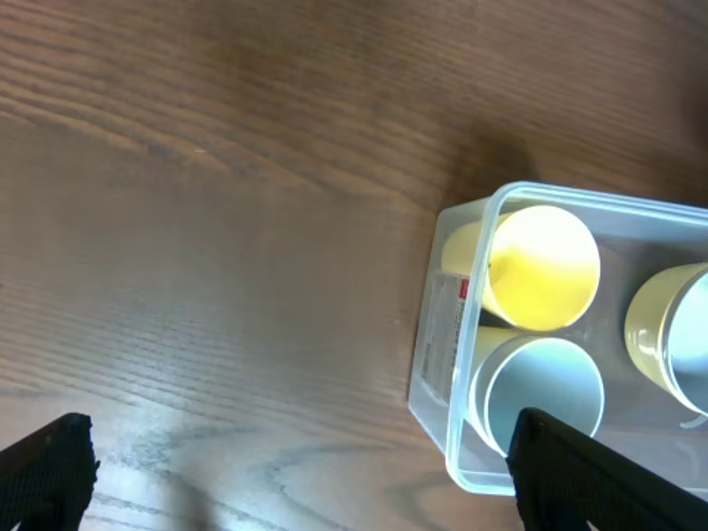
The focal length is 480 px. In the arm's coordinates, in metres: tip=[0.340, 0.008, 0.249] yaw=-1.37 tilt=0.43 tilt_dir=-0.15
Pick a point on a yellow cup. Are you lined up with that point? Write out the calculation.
Yellow cup: pixel (540, 292)
Where the gripper would land: (234, 294)
Gap right in the image: about 0.195 m
Gap up in the image: about 0.006 m
Image right, in the arm's axes = (cos(yaw), sin(yaw)) = (cos(-1.37), sin(-1.37)) = (0.199, -0.980)
Image up, in the arm's axes = (-sin(yaw), cos(yaw)) = (0.980, 0.199)
Move = gap right * image right + gap up * image up = 0.195 * (0.199, -0.980) + 0.006 * (0.980, 0.199) = (0.045, -0.190) m
New position = tip + move = (0.340, 0.008) + (0.045, -0.190) = (0.385, -0.182) m
Length of the move = sqrt(0.045^2 + (-0.190)^2) = 0.195 m
Lined up (within 0.02 m)? 0.195 >= 0.02, so no
